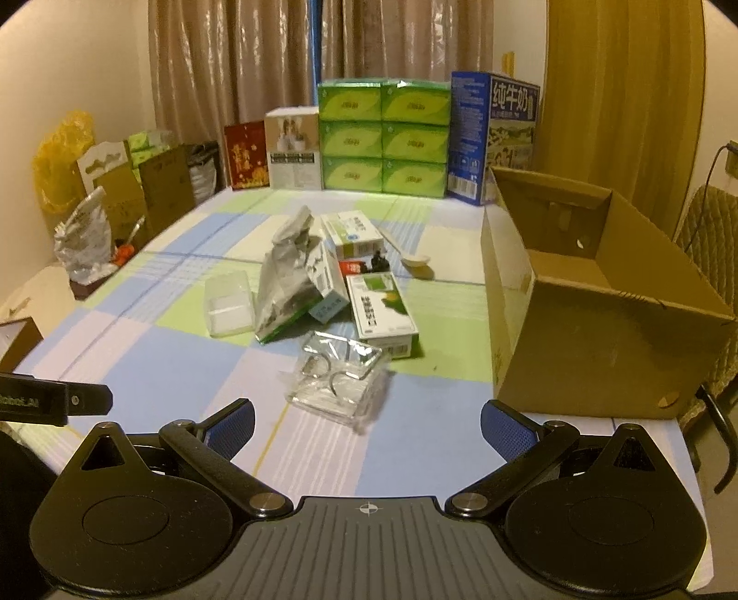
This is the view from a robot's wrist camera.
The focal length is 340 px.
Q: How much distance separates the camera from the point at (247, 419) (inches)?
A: I'd estimate 4.4 inches.
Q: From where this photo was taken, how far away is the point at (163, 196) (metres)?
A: It's 1.170 metres away.
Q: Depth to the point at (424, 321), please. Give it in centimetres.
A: Looks like 37.7 centimetres.
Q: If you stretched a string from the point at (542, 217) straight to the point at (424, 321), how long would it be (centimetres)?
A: About 27.8 centimetres.
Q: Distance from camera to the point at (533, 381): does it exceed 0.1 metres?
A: yes
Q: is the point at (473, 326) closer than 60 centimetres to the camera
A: yes
